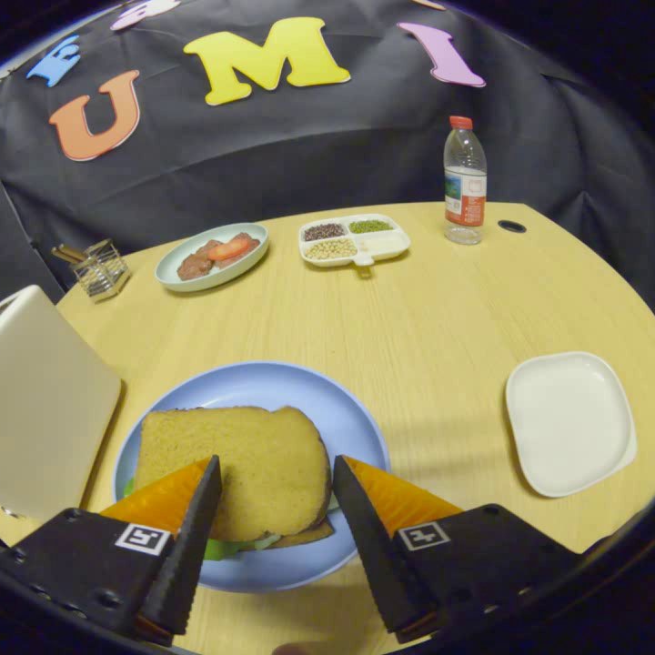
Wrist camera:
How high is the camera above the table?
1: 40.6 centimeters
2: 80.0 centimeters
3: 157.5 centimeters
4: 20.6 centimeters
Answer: 4
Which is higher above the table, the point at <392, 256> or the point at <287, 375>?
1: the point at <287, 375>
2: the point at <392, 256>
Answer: 1
